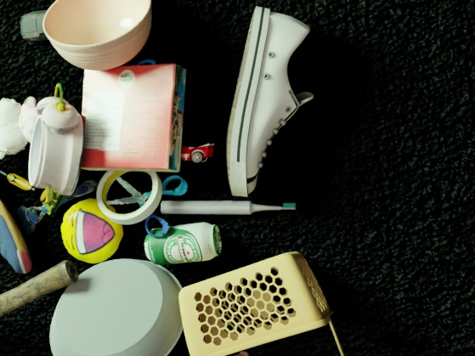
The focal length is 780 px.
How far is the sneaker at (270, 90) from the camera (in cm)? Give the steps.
Edges: (286, 15), (246, 197)
True span parallel to the image plane: about 24.3 cm
Span in the image = sqrt((286 - 246)^2 + (197 - 15)^2) = 186 px
Depth = focal length * true span / span in the image = 780 * 24.3 / 186 = 101.9 cm
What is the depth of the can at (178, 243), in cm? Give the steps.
Edges: (144, 249), (221, 239)
True span parallel to the image plane: about 10.9 cm
Span in the image = sqrt((221 - 144)^2 + (249 - 239)^2) = 78 px
Depth = focal length * true span / span in the image = 780 * 10.9 / 78 = 109.0 cm
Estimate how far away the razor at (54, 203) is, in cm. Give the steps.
Edges: (21, 228), (93, 180)
True span parallel to the image plane: about 12.9 cm
Span in the image = sqrt((93 - 21)^2 + (228 - 180)^2) = 87 px
Depth = focal length * true span / span in the image = 780 * 12.9 / 87 = 115.7 cm
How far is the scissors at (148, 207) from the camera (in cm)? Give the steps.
Edges: (98, 191), (186, 191)
True span parallel to the image plane: about 12.5 cm
Span in the image = 186 - 98 = 88 px
Depth = focal length * true span / span in the image = 780 * 12.5 / 88 = 110.8 cm
